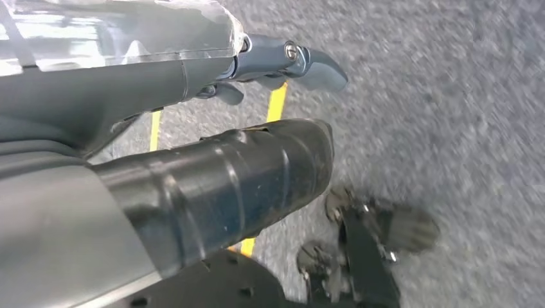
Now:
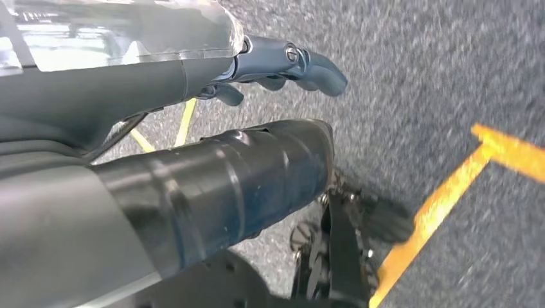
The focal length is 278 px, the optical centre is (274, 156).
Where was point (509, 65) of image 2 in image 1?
out of view
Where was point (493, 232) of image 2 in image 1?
[517, 174]
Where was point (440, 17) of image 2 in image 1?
out of view
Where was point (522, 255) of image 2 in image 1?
out of view
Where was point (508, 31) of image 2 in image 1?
out of view
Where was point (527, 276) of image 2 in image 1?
out of view
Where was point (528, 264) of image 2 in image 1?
out of view
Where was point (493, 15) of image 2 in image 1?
out of view
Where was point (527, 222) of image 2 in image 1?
out of view
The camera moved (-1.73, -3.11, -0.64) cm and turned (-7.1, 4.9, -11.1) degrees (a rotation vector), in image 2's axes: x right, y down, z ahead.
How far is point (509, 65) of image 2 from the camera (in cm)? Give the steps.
Match in image 1: out of view, so can't triangulate
Depth ~ 13.4 cm
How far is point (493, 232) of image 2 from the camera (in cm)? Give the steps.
Match in image 1: (517, 174)
Lens distortion: small
Without the rotation = (517, 174) rotated by (7.1, -4.9, 11.1) degrees = (472, 180)
Disparity in y = 180 - 232 = -52 px
Pixels from centre = 180 - 156 = 24 px
Depth = (focal length * move down - pixels from centre * move ahead) / disparity = (278 * (-3.11) - 24 * (-0.64)) / (-52) = (-864.58 - (-15.36)) / (-52) = -849.22 / (-52) = 16.3 cm
